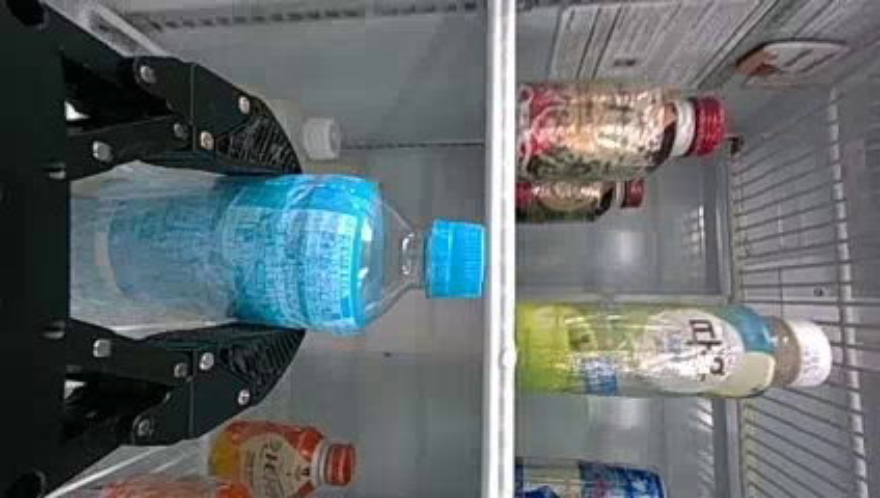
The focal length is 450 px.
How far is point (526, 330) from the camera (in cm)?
26.4
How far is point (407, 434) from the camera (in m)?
0.585
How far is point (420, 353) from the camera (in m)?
0.593
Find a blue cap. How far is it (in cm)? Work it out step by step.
Location: (457, 241)
Endpoints: (455, 223), (455, 297)
Apparent span = 297 − 223 = 74 px
Physical span ≈ 3.0 cm
Distance = focal length × physical span / apparent span = 450 × 3.0 / 74 = 18.2 cm
